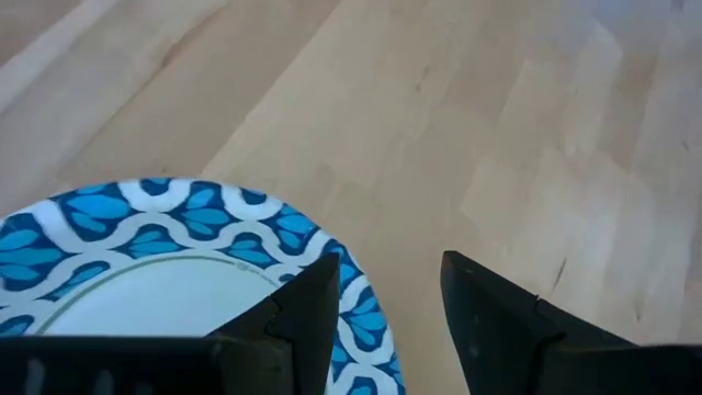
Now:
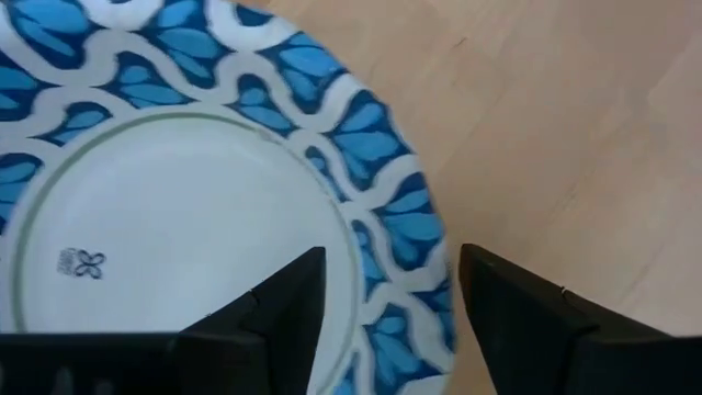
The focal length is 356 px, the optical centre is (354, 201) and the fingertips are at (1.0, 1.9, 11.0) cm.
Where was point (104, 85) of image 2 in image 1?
[118, 246]
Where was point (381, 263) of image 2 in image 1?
[347, 351]
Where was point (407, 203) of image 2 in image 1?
[365, 306]
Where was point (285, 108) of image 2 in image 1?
[271, 251]
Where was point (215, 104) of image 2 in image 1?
[206, 249]
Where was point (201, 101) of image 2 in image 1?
[194, 248]
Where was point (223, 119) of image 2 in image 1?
[207, 257]
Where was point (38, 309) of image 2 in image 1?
out of view
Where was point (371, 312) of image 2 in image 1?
[341, 388]
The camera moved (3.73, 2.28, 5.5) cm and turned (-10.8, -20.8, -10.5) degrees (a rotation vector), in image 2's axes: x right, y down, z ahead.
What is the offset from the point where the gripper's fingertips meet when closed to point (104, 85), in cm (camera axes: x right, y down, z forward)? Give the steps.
Match in image 1: (118, 246)
Lens distortion: small
Corrected for the turn = (118, 246) rotated by (10.8, 20.8, 10.5) degrees = (275, 150)
Disparity in x = 275 - 104 = 171 px
Pixels from centre = 275 - 354 = -79 px
Depth = (focal length * move right - pixels from centre * move ahead) / disparity = (356 * 3.73 - (-79) * 5.5) / 171 = (1327.88 - (-434.5)) / 171 = 1762.38 / 171 = 10.3 cm
Right of the camera = (x - centre x) * depth / focal length = (104 - 354) * 10.3 / 356 = -7.2 cm
Down from the camera = (y - centre y) * depth / focal length = (85 - 201) * 10.3 / 356 = -3.4 cm
From the fingertips = (right, down, depth) - fingertips = (-7.2, -3.4, 10.3) - (1.0, 1.9, 11.0) = (-8.2, -5.3, -0.7) cm
Between the fingers? no
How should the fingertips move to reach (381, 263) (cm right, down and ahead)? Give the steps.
Match in image 1: (347, 351)
Lens distortion: small
Corrected for the turn = (347, 351) rotated by (10.8, 20.8, 10.5) degrees = (456, 290)
Disparity in x = 456 - 381 = 75 px
Pixels from centre = 456 - 354 = 102 px
Depth = (focal length * move right - pixels from centre * move ahead) / disparity = (356 * 3.73 - 102 * 5.5) / 75 = (1327.88 - 561) / 75 = 766.88 / 75 = 10.2 cm
Right of the camera = (x - centre x) * depth / focal length = (381 - 354) * 10.2 / 356 = 0.8 cm
Down from the camera = (y - centre y) * depth / focal length = (263 - 201) * 10.2 / 356 = 1.8 cm
From the fingertips = (right, down, depth) - fingertips = (0.8, 1.8, 10.2) - (1.0, 1.9, 11.0) = (-0.2, -0.1, -0.8) cm
Between the fingers? yes
